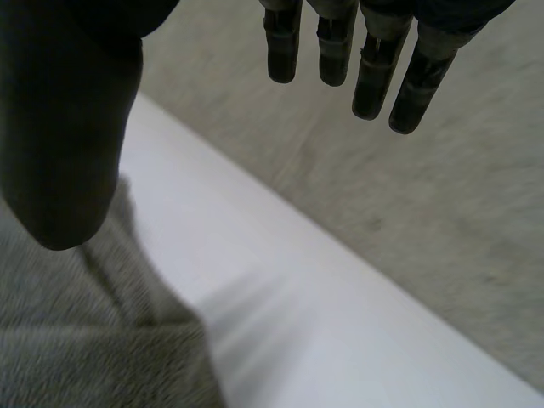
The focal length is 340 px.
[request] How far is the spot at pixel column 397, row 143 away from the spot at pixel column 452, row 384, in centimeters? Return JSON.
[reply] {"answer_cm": 37.8}
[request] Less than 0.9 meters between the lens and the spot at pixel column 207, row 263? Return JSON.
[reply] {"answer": true}
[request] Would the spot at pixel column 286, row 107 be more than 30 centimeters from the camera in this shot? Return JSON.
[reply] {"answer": true}
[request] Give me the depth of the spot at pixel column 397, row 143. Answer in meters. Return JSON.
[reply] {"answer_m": 0.589}
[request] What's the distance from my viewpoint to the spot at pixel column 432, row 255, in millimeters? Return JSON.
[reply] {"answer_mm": 588}
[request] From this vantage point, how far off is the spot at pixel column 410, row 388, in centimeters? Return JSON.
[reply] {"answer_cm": 41.3}
